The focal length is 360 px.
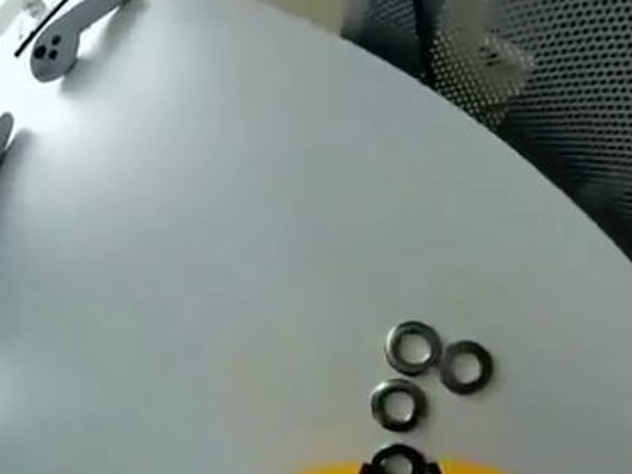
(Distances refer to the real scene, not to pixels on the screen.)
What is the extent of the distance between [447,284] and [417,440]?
0.057m

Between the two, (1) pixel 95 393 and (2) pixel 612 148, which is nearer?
(2) pixel 612 148

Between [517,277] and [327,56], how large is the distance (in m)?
0.138

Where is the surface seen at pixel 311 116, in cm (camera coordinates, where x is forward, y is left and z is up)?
(15.8, 0.4, 5.5)

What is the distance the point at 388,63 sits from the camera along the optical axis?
15.7cm

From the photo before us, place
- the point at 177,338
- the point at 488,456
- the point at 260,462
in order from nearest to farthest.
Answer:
the point at 488,456 → the point at 260,462 → the point at 177,338

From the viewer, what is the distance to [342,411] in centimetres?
11.7

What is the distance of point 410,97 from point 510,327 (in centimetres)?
10.5

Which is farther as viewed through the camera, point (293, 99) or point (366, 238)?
point (293, 99)

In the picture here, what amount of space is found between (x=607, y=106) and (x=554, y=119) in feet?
0.093

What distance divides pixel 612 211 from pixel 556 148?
37mm

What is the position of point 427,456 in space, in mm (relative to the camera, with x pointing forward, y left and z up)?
(104, -37, -76)

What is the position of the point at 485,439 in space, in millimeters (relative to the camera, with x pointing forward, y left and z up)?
(100, -57, -69)

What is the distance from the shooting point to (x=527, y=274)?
0.113 m

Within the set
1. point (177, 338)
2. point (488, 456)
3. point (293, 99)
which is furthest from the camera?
point (293, 99)

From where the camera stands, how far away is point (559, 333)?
0.339ft

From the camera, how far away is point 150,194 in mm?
173

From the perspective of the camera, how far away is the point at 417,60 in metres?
0.160

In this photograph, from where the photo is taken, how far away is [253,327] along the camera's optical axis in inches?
5.33

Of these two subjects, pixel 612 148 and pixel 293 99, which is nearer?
pixel 612 148

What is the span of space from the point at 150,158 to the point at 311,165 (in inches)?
3.79

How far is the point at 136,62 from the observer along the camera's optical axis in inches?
8.82

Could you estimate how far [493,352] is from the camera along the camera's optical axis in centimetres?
10.9
